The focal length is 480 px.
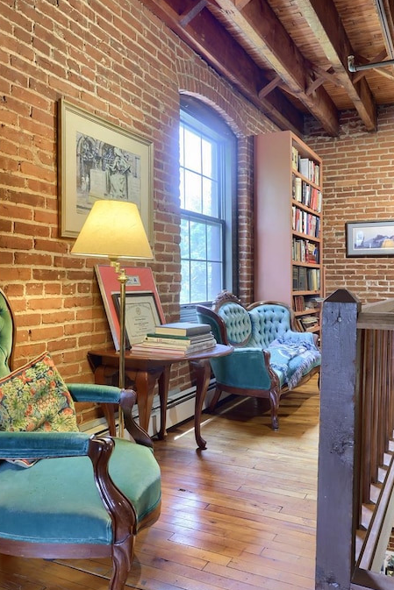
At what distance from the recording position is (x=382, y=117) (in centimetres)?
635

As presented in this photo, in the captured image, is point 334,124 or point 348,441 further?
point 334,124

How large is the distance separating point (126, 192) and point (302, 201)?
116 inches

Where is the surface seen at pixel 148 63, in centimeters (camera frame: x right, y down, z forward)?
(-34, -166, 340)

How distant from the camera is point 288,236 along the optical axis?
5.09 meters

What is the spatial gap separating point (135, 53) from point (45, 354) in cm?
225

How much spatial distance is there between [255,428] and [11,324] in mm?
2277

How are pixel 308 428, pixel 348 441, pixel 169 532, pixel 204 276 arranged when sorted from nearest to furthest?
pixel 348 441, pixel 169 532, pixel 308 428, pixel 204 276

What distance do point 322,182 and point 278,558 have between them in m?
5.38

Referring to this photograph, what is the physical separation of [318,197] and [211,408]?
3.26 metres

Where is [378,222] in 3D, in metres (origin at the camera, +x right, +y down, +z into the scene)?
(2.41, -0.97, 6.37)

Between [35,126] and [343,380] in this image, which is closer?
[343,380]

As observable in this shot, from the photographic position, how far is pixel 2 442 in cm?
153

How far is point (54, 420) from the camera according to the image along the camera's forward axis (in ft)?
6.27

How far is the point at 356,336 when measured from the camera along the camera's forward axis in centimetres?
154

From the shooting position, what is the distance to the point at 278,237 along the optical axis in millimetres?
5117

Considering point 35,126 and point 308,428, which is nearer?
point 35,126

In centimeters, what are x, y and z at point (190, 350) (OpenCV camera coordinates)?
(-4, 33, 294)

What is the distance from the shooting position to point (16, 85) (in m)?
2.33

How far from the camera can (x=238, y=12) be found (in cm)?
328

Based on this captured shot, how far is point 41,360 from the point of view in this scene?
2.01 m

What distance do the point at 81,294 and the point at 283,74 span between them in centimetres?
296

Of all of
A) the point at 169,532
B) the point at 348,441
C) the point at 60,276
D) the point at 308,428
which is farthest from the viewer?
the point at 308,428
